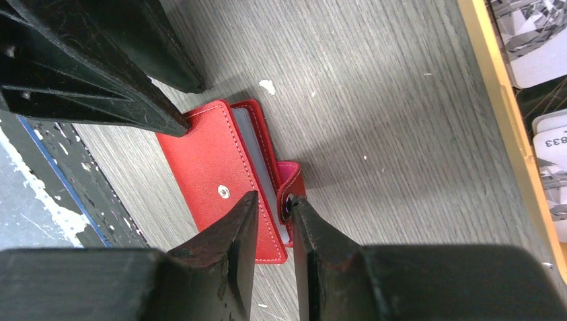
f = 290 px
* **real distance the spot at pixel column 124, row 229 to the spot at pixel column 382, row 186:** 0.25 m.
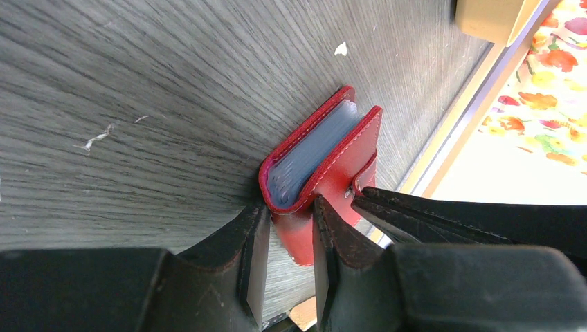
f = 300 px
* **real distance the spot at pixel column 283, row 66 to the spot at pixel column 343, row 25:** 0.04 m.
